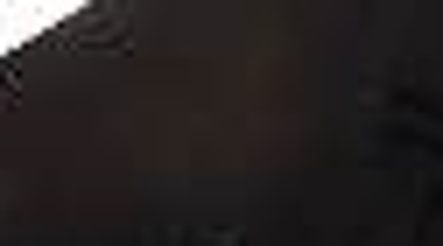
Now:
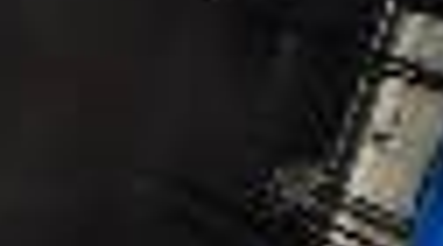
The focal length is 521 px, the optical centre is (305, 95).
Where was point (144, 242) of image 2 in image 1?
[369, 159]
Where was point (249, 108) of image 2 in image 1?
out of view
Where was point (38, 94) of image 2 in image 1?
[270, 21]
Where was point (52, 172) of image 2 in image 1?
[287, 94]
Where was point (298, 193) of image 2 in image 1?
out of view
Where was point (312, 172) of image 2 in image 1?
out of view
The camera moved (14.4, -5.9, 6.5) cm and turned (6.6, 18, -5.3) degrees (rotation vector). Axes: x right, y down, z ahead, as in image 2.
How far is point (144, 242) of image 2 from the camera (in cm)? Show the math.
Match in image 1: (369, 159)
Lens distortion: too large to triangulate
Estimated depth ≈ 142.1 cm
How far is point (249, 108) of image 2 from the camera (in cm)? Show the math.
Match in image 1: out of view, so can't triangulate
Estimated depth ≈ 166.4 cm
